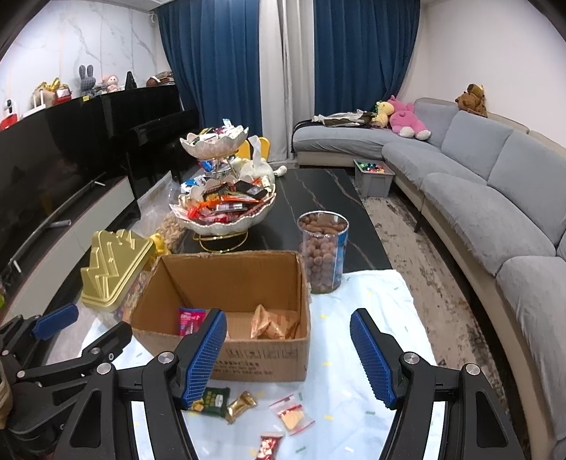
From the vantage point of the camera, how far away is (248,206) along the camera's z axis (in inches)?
21.93

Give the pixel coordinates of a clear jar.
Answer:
[323, 250]

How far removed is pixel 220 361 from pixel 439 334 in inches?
34.69

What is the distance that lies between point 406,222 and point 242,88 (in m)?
2.071

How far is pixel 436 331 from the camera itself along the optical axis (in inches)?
28.24

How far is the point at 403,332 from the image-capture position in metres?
0.354

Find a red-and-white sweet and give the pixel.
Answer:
(268, 450)

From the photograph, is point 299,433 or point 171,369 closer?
point 171,369

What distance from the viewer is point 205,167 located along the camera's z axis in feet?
3.026

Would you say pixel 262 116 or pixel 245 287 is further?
pixel 262 116

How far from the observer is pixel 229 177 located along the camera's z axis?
712 millimetres

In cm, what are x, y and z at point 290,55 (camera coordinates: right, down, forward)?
(7.0, -190.3, 198.6)

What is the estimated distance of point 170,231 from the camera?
25.49 inches

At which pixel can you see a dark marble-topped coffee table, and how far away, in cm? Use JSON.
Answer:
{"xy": [323, 194], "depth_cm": 84.7}

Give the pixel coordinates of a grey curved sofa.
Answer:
(491, 171)

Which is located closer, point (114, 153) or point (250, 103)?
point (114, 153)

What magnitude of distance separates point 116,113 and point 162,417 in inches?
83.29

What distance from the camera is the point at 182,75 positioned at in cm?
208.3

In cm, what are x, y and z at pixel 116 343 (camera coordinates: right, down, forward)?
(-11.6, 7.4, 11.3)

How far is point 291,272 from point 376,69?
2695mm

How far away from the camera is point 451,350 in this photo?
631mm

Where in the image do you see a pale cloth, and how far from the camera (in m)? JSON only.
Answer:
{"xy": [336, 341], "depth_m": 0.361}
